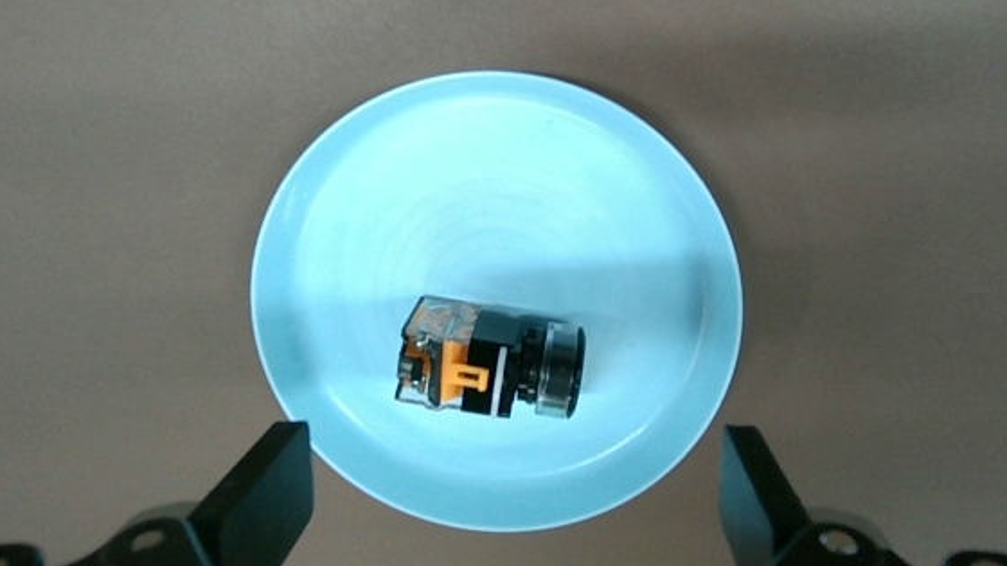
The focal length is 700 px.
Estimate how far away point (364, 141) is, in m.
0.259
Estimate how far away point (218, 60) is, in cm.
26.3
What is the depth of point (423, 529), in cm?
30.9
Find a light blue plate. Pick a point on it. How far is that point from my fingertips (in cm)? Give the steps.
Where the fingertips would meet: pixel (515, 463), depth ~ 16.4 cm
Light blue plate: pixel (515, 191), depth ~ 26.7 cm
Ahead = object depth - fingertip depth = 26.7 - 16.4 = 10.3 cm
Right of the fingertips ~ -0.7 cm
Down from the fingertips ~ -6.5 cm
Total distance = sqrt(ahead**2 + right**2 + down**2) = sqrt(10.3**2 + (-0.7)**2 + (-6.5)**2) = 12.2 cm
